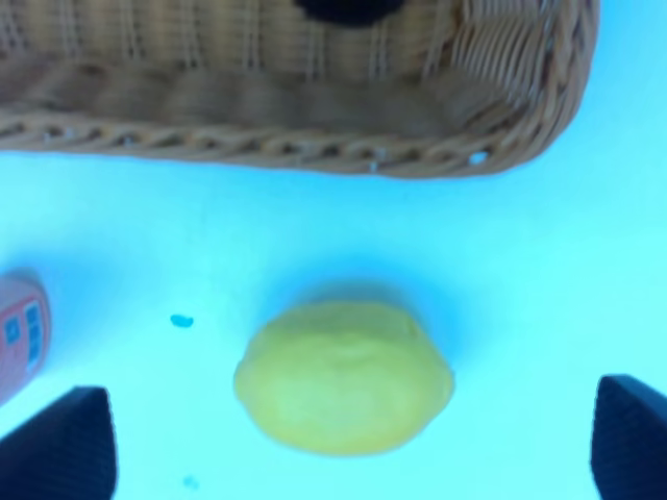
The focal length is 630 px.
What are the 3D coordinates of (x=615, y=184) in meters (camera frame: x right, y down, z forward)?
(0.127, -0.031, 0.286)

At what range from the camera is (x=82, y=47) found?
0.847 feet

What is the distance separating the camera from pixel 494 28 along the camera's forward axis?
237 mm

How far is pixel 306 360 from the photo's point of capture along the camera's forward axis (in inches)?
9.60

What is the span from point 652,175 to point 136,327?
0.245m

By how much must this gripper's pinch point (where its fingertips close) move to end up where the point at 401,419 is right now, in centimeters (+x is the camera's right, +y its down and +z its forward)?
(2.1, 3.3, 12.3)

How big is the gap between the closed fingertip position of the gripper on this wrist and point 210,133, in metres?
0.116

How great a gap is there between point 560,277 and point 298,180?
130mm

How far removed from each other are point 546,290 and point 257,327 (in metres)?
0.136

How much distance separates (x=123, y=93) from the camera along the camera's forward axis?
0.755 feet

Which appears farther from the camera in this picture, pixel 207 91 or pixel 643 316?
pixel 643 316

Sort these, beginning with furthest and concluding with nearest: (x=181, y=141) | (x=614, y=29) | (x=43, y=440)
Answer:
1. (x=614, y=29)
2. (x=181, y=141)
3. (x=43, y=440)

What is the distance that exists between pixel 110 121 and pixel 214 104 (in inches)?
1.50

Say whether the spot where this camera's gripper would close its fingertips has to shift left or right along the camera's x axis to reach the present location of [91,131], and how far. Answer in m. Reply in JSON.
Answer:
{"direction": "left", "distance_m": 0.082}

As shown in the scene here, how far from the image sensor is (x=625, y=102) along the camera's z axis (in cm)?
27.9

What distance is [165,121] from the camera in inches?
8.23

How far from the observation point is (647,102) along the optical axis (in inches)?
11.01

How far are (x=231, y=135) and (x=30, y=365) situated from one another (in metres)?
0.152

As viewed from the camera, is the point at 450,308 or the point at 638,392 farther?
the point at 450,308

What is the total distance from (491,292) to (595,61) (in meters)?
0.110

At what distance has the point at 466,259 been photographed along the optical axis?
29.1cm

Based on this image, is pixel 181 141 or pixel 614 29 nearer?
pixel 181 141

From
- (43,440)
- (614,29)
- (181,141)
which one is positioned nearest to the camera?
(43,440)

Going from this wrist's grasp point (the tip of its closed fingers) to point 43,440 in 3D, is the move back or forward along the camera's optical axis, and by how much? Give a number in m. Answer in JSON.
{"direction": "back", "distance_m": 0.024}

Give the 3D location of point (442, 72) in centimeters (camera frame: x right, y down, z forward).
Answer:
(4.4, -7.4, 25.6)

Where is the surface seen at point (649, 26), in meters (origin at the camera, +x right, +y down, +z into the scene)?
(0.136, -0.098, 0.274)

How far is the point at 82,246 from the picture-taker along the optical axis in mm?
282
